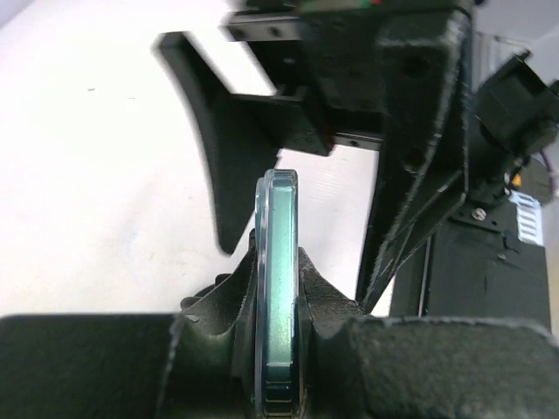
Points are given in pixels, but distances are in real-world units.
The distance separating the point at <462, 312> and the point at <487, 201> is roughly 14.7 cm.
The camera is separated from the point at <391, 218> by 14.0 cm.
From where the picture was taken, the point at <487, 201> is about 42.1 cm away.
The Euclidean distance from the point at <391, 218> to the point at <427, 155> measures 2.9 cm.
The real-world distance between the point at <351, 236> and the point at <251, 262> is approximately 30.2 cm.
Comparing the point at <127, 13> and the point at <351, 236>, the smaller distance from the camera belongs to the point at <351, 236>.
